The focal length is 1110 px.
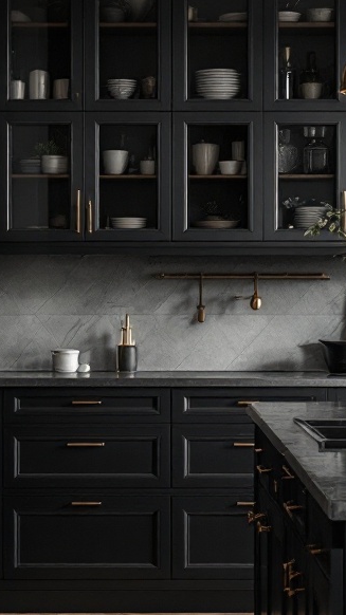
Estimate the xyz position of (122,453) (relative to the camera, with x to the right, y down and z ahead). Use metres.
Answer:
(-0.22, 0.63, 4.76)

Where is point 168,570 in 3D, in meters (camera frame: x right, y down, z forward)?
(-0.02, 1.12, 4.74)

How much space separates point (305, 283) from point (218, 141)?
33.5 inches

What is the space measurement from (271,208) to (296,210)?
0.11 meters

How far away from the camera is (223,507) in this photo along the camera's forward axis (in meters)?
4.75

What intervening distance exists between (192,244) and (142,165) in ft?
1.37

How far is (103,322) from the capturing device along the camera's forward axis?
5.32m

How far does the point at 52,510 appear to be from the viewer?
4.75 m

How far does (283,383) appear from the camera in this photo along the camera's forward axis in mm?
4721

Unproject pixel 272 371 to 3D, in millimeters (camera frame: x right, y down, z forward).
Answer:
(474, 305, 5307)

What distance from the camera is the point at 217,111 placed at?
16.1 ft

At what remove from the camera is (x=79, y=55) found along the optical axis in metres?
4.90

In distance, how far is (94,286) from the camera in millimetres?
5316

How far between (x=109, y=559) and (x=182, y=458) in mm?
535

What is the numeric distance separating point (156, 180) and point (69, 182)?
39cm

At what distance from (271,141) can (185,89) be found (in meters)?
0.44

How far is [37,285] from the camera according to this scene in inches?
209

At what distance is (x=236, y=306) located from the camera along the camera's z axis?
17.5ft
